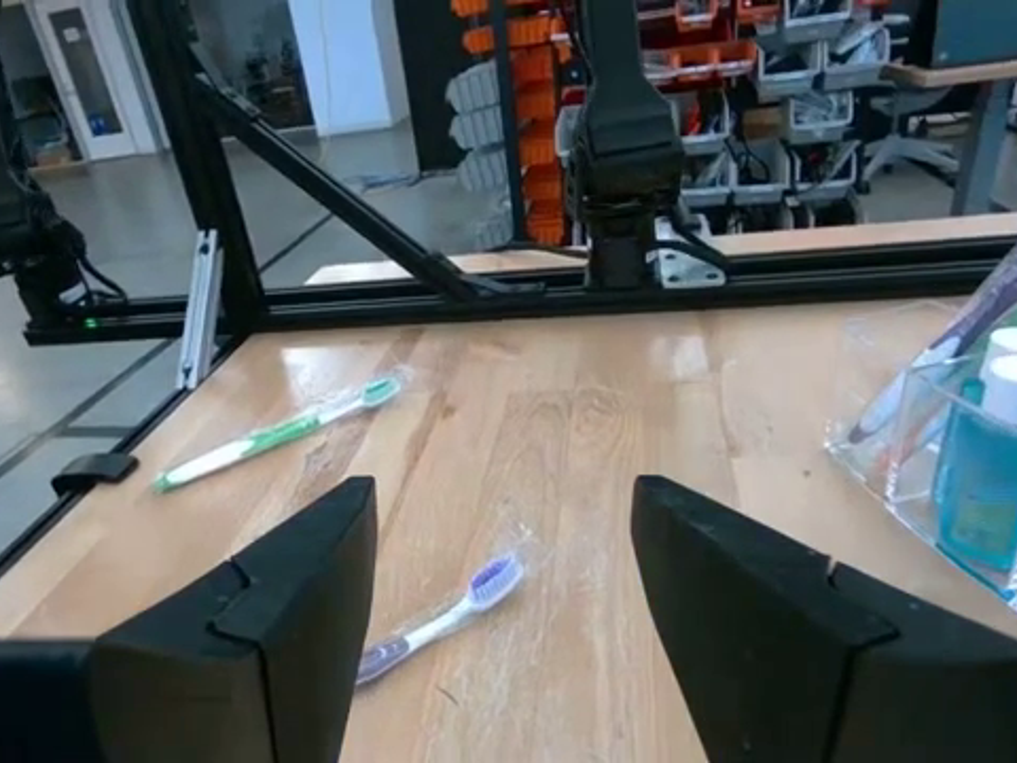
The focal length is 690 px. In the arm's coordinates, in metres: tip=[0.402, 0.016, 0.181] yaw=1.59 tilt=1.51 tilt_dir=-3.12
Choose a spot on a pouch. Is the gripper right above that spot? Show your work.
Pouch: at (982, 424)
Going straight down, the gripper lands: below the picture
Gap right in the picture ≈ 0.201 m
Gap up in the picture ≈ 0.154 m
Picture right, in the arm's axes = (cos(yaw), sin(yaw)) = (cos(1.59), sin(1.59)) = (-0.019, 1.000)
Picture up, in the arm's axes = (-sin(yaw), cos(yaw)) = (-1.000, -0.019)
Move = gap right × picture right + gap up × picture up = 0.201 × (-0.019, 1.000) + 0.154 × (-1.000, -0.019) = (-0.158, 0.198) m
Goal = tip + move = (0.402, 0.016) + (-0.158, 0.198) = (0.244, 0.214) m
Distance to move = √((-0.158)² + 0.198²) = 0.253 m
Lined up (within 0.02 m)? 0.253 ≥ 0.02, so no
